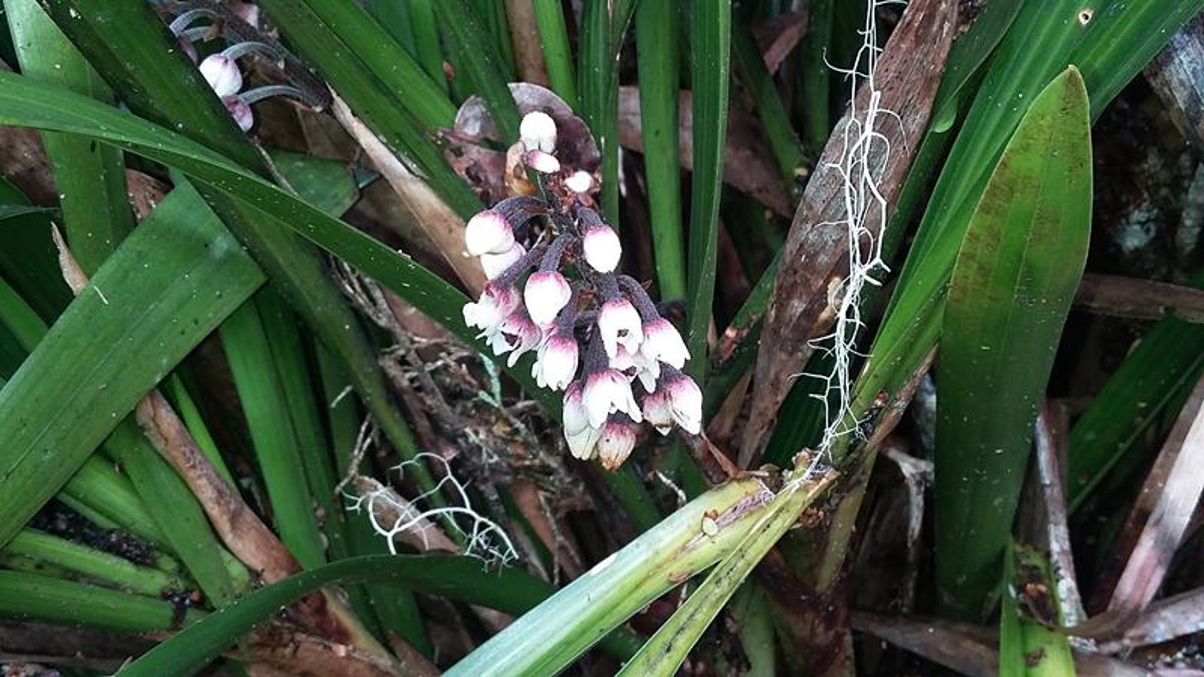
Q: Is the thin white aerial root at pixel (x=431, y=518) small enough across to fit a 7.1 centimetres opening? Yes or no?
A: Yes
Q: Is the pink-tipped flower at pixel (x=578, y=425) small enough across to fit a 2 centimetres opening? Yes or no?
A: Yes
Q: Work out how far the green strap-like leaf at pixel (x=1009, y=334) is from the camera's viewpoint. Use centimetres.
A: 44.9 centimetres
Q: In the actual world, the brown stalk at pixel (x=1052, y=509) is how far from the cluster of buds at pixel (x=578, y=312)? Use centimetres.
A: 17.9 centimetres
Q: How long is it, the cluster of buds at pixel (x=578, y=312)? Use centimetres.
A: 8.2 centimetres
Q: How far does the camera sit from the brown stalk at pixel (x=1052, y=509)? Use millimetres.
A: 536 millimetres
